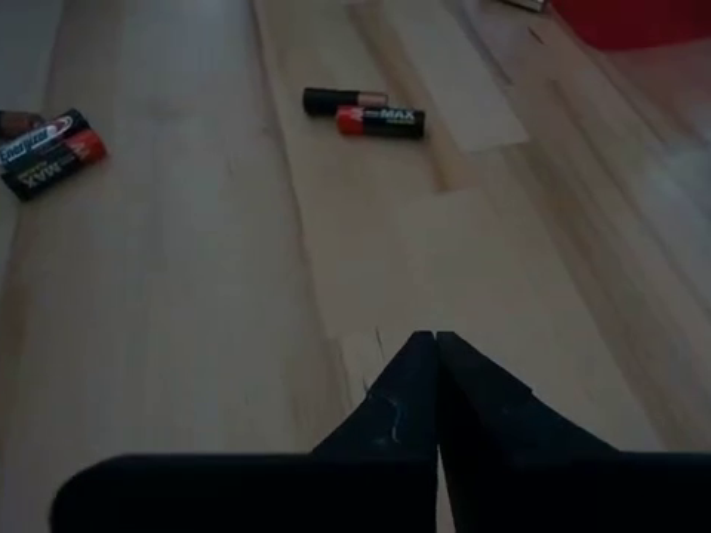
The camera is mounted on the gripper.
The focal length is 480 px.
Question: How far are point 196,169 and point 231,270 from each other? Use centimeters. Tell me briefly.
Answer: Roughly 7.2 cm in a straight line.

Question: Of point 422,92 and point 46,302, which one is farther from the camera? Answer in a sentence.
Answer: Point 422,92 sits farther back.

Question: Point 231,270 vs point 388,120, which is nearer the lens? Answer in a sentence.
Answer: That's point 231,270.

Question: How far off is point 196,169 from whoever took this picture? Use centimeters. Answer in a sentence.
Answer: I'd estimate 26.3 cm.

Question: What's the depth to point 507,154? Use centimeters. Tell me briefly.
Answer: 25.7 cm or so.

